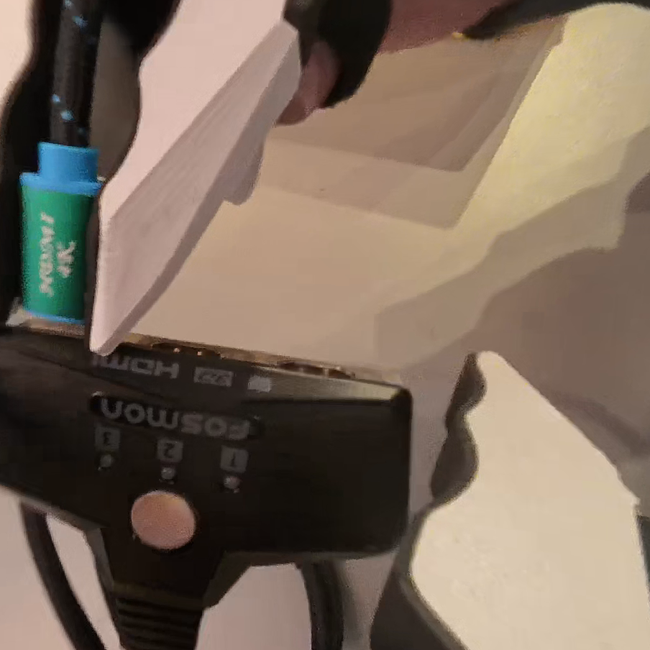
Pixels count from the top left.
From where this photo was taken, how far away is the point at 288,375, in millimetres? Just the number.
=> 116
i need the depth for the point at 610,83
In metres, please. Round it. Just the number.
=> 0.36
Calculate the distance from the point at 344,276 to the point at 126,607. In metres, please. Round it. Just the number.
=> 0.23
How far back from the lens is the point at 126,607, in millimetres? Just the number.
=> 116
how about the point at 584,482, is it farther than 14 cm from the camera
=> Nope.
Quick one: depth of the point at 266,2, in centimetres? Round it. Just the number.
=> 10
